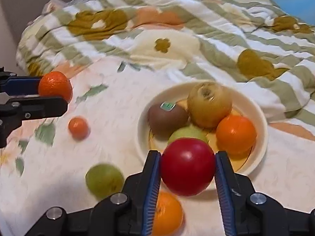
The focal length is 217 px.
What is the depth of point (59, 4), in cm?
99.5
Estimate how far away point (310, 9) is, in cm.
115.6
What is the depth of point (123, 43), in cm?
87.8
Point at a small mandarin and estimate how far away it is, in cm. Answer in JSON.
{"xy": [79, 127], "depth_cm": 33.1}
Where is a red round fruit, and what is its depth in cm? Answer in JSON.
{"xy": [188, 166], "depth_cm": 10.6}
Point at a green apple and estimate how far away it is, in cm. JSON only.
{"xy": [104, 180], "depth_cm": 24.4}
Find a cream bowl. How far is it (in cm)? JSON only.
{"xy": [259, 145], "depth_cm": 29.6}
